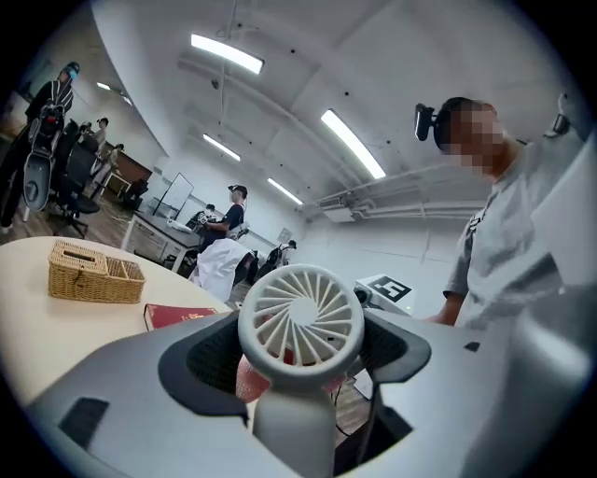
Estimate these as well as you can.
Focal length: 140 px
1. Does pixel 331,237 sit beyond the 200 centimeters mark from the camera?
yes
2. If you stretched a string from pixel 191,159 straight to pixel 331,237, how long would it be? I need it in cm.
roughly 542 centimeters
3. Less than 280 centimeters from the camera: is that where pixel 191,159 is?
no
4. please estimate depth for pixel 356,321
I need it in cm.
roughly 8 centimeters
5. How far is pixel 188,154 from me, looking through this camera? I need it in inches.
roughly 144 inches
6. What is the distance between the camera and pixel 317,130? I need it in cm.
roughly 241 centimeters
